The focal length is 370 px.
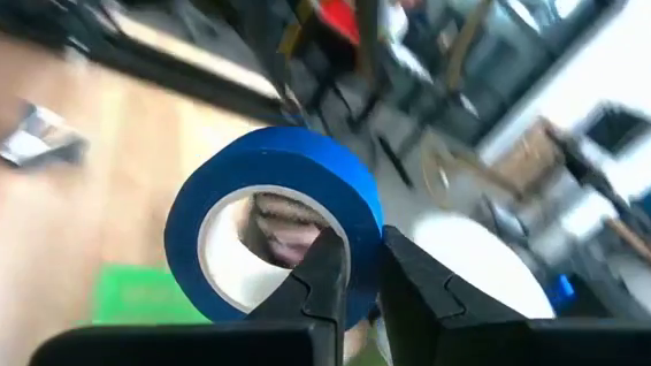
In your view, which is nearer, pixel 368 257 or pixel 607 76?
pixel 368 257

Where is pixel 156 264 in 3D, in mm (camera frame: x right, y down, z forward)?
(-135, 65, 301)

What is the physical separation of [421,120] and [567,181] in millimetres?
1461

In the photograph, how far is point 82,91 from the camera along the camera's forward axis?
408 millimetres

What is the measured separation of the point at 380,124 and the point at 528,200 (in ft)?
5.688

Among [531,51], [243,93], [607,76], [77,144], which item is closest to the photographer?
[77,144]

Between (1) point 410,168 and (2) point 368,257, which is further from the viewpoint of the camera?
(1) point 410,168

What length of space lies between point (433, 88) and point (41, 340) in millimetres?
3633

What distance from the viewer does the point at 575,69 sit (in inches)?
149.01

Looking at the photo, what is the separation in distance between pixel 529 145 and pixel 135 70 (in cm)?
425.5

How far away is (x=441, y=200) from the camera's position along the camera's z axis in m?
3.447

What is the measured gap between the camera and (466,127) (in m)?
4.307

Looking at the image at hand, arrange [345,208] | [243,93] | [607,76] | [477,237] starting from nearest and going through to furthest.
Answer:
[345,208] < [477,237] < [243,93] < [607,76]

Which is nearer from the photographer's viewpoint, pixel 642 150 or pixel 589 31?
pixel 642 150

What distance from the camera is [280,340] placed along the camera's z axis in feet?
0.117

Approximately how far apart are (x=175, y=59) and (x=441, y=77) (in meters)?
3.479

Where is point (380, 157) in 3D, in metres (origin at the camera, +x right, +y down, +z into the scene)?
(0.510, -0.241, 3.471)

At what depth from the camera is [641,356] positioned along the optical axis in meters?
0.036

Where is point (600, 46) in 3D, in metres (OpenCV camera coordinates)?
(2.762, -1.367, 3.653)

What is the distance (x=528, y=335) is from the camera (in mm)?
36

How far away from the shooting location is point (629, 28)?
11.490ft

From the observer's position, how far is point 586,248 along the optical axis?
2.832 m

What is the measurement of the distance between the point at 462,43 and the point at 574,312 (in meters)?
2.692
